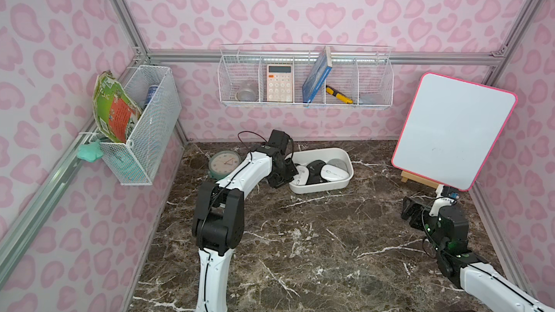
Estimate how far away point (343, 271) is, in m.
0.878
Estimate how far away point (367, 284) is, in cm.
85.5
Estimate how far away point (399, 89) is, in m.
1.088
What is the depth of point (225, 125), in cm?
121.7
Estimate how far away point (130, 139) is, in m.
0.703
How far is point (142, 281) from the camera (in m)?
0.866
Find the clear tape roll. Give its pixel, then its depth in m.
(244, 94), 0.996 m
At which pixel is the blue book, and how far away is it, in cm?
(318, 75), 90.7 cm
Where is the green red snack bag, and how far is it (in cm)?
(116, 113), 76.4 cm
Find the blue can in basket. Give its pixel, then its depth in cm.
(151, 89), 89.5 cm
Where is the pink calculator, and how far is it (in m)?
(279, 76), 0.962 m
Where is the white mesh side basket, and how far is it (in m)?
(137, 161), 0.744 m
